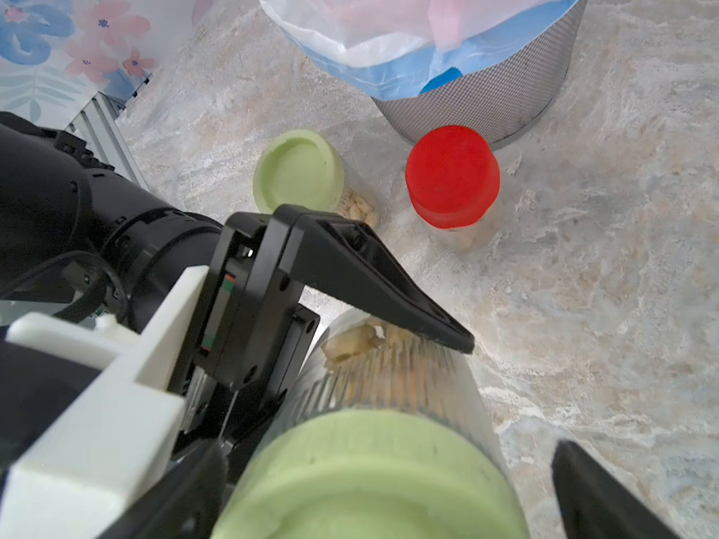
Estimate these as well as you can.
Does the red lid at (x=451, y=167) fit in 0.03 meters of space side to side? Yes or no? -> No.
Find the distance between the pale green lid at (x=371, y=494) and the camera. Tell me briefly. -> The pale green lid at (x=371, y=494) appears at a camera distance of 7.6 centimeters.
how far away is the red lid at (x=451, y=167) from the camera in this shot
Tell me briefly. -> From where the picture was taken, the red lid at (x=451, y=167) is about 27.2 centimeters away.
